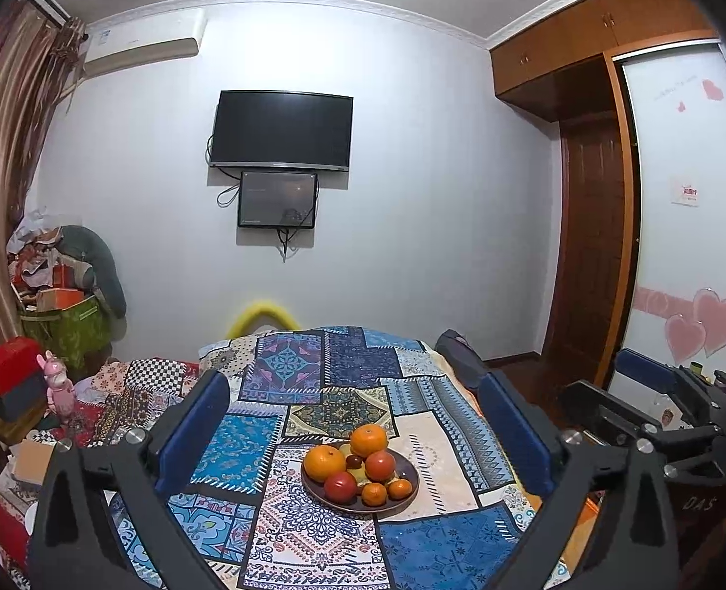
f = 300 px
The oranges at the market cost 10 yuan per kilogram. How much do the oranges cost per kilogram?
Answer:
The oranges cost 10 yuan per kilogram.
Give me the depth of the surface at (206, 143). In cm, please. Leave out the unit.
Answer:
128.2
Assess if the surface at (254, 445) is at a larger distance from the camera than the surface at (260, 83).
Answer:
No
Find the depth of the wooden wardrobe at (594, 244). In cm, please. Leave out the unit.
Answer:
166.0
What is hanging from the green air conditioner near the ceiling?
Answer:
The air conditioner is white, not green.
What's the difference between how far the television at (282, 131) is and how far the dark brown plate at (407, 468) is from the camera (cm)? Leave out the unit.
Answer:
86.0
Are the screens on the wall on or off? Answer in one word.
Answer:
Off
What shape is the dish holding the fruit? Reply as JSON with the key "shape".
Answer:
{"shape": "round"}
